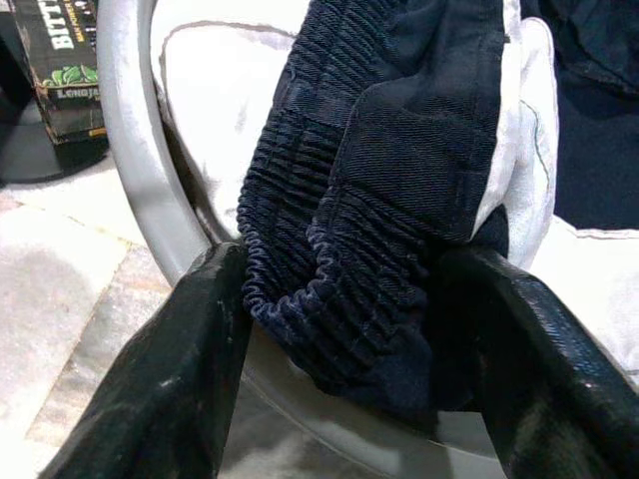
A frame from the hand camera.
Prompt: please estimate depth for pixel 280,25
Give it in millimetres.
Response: 120 millimetres

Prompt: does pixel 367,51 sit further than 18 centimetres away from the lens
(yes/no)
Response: no

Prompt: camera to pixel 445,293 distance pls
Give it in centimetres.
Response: 9.5 centimetres

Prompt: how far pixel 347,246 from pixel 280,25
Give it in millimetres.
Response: 75 millimetres

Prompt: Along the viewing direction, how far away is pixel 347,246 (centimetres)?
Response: 8.8 centimetres

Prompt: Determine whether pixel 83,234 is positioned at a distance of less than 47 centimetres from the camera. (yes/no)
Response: no

